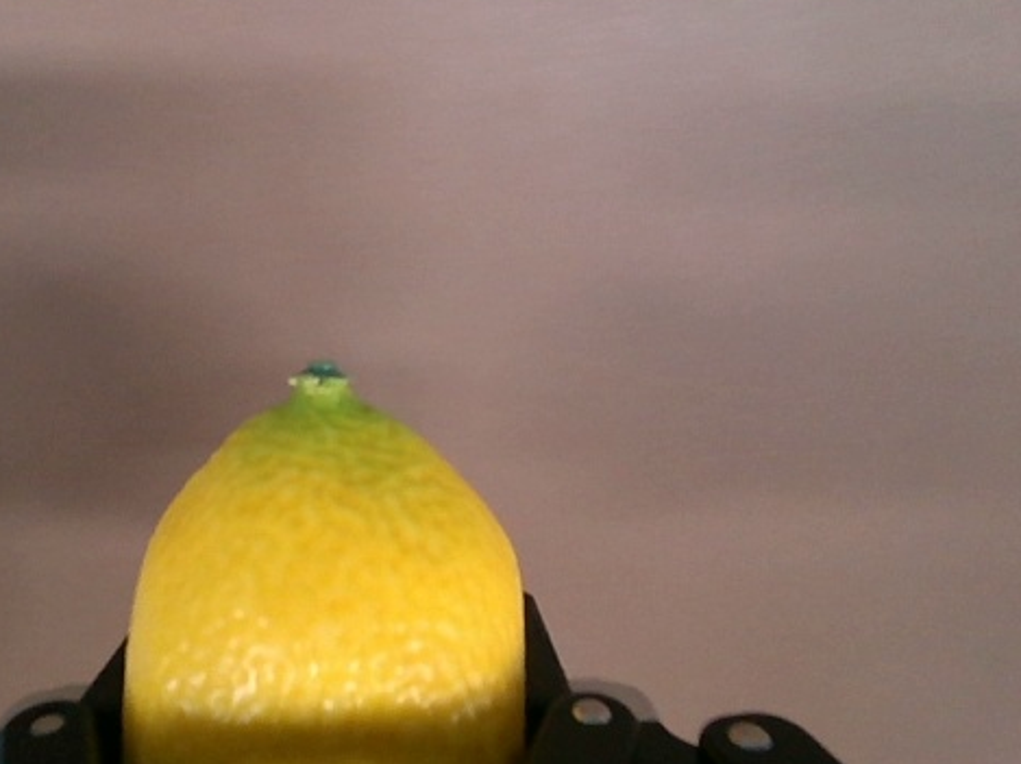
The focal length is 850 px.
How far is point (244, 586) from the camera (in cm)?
10.3
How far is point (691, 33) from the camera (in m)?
0.261
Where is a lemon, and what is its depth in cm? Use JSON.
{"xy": [323, 675], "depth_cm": 9.8}
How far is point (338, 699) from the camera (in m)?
0.098
